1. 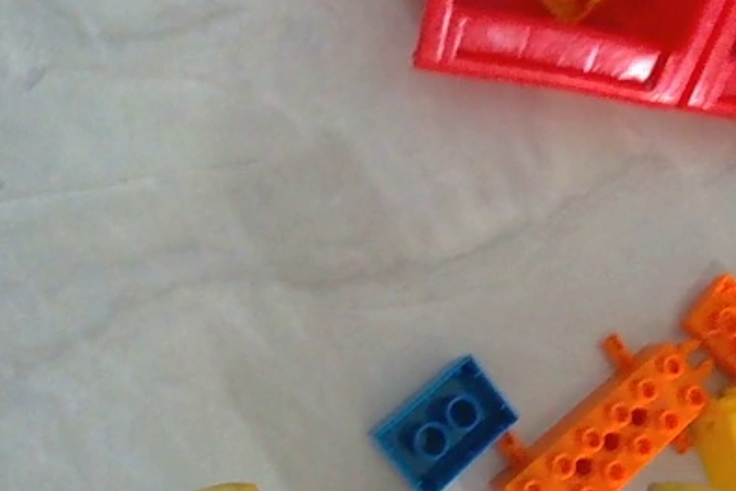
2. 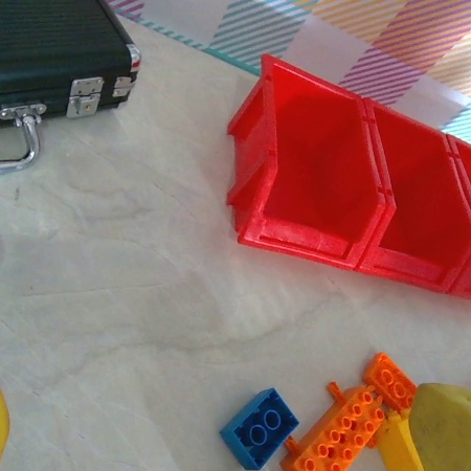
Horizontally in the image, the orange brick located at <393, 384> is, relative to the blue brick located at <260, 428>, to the right.
